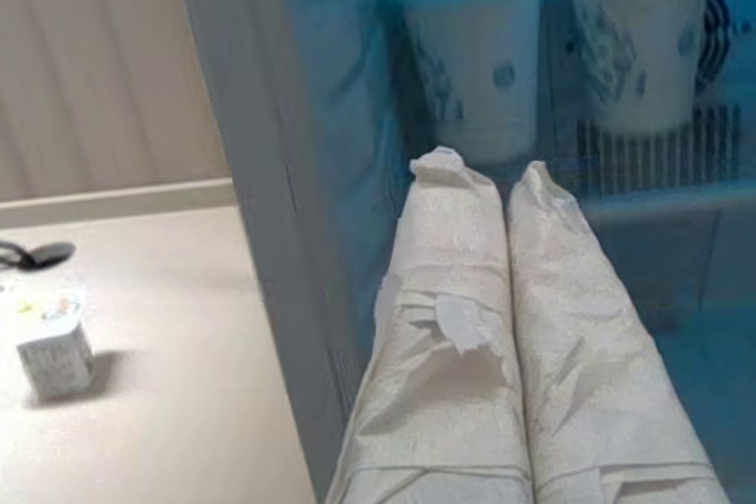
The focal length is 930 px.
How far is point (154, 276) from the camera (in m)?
0.89
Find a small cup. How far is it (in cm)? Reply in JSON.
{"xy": [469, 5], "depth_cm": 44.5}
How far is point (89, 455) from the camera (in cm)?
66.0
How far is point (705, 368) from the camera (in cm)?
55.3
